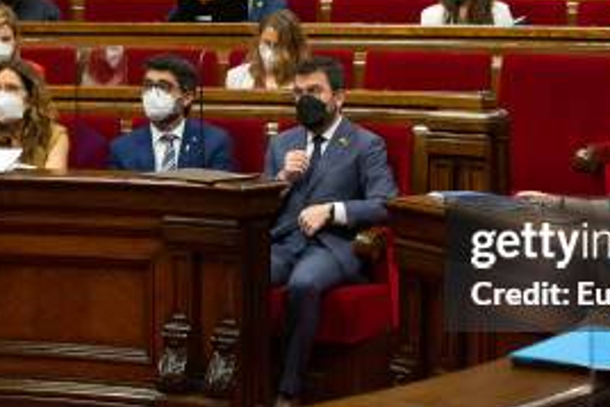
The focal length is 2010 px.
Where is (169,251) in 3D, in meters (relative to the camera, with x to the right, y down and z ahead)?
(-0.35, 0.12, 5.26)

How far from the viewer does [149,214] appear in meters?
5.28

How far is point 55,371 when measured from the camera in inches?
212

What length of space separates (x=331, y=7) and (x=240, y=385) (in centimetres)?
374

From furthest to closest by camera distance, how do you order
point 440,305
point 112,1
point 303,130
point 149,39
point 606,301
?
point 112,1 > point 149,39 > point 303,130 > point 440,305 > point 606,301

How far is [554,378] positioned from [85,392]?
2.77 m

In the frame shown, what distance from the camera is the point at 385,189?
5.73m

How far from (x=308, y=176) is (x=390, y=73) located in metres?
1.47

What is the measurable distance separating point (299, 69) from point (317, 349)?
822 millimetres

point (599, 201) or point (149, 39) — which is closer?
point (599, 201)

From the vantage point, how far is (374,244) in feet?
18.3

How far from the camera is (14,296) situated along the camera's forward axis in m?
5.43

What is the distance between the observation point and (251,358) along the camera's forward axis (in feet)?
17.1

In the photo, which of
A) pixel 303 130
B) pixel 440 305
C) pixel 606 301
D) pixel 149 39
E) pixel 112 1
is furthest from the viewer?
pixel 112 1

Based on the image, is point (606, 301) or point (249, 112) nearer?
point (606, 301)

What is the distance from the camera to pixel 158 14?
9.09 metres

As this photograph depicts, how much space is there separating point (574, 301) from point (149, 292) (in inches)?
110

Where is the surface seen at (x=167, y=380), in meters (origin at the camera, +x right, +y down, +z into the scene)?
(-0.36, 0.46, 5.23)

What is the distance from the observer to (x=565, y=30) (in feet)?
22.9

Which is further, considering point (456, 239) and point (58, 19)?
point (58, 19)

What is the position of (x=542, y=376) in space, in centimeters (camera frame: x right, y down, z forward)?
(32, 23, 275)

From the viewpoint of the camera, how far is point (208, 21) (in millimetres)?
7876

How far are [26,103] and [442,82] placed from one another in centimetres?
173
